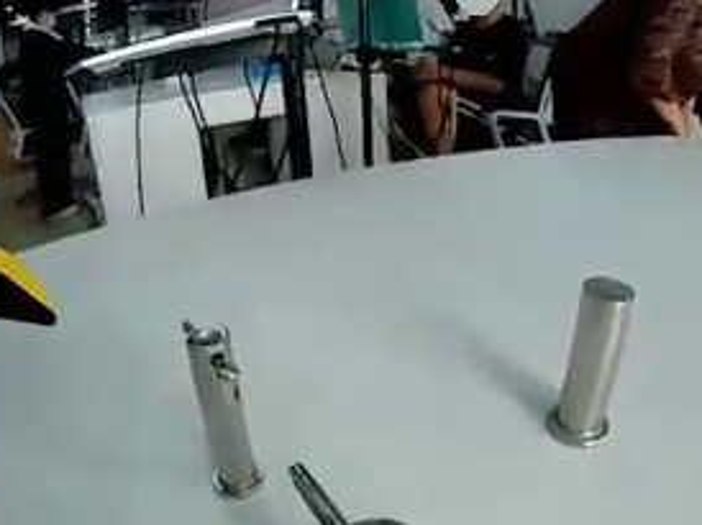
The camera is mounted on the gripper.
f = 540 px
Input: I need to know which is nearer the camera, point 234,426 or point 103,65.
Output: point 234,426
Input: how far away is point 454,495 from the camera in this shot
Output: approximately 17.4 cm
Input: Does point 342,477 appear closer to the camera than point 67,180 in this picture? Write 1 for yes and 0 for no.
Output: 1
